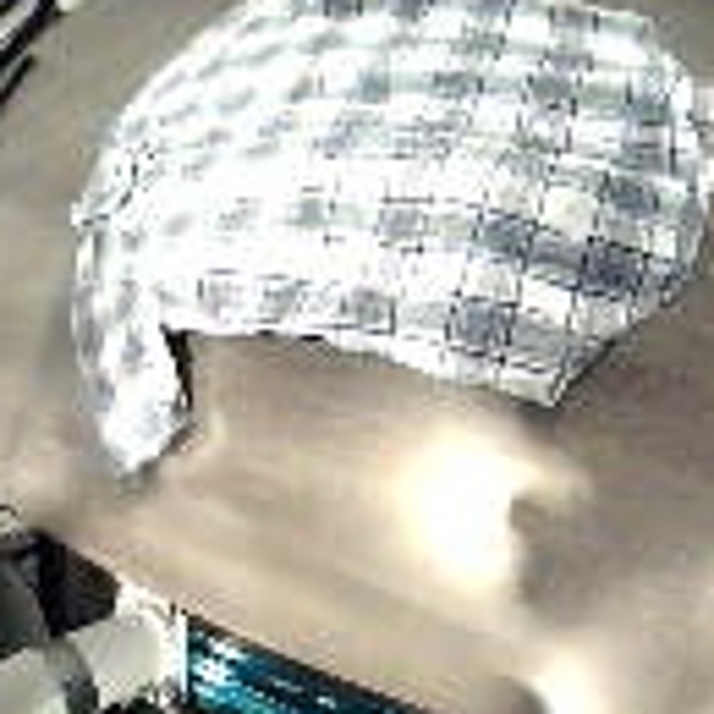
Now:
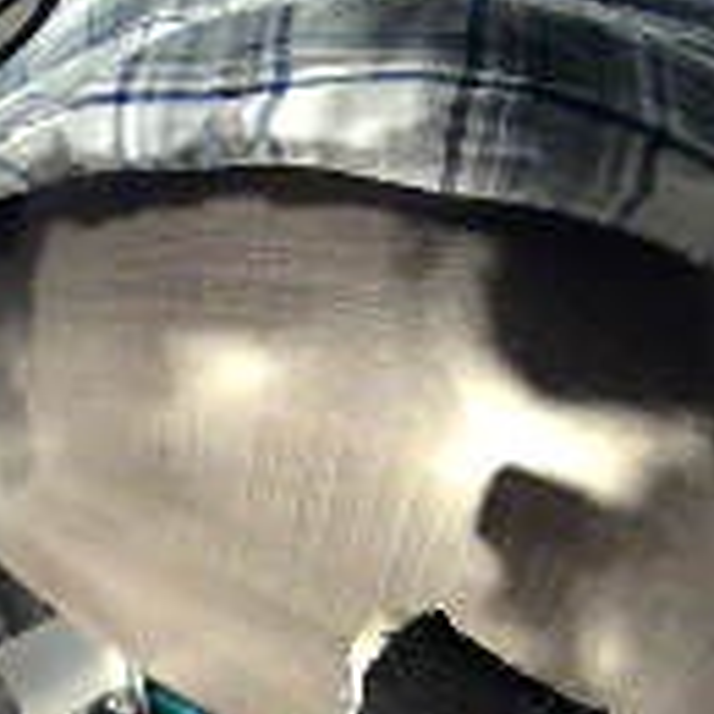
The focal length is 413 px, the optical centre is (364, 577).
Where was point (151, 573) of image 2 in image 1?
[256, 561]
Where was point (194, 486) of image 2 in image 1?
[300, 509]
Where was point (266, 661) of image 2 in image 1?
[330, 611]
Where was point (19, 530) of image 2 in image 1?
[128, 534]
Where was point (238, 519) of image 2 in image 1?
[326, 528]
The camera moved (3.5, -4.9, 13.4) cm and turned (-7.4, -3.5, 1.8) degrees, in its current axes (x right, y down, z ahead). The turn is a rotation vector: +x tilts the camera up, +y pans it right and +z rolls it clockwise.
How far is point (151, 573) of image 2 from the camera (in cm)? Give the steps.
In image 1: (256, 561)
Lens distortion: too large to triangulate
Depth ≈ 18.1 cm
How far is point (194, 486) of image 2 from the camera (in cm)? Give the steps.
In image 1: (300, 509)
Lens distortion: too large to triangulate
Depth ≈ 15.0 cm
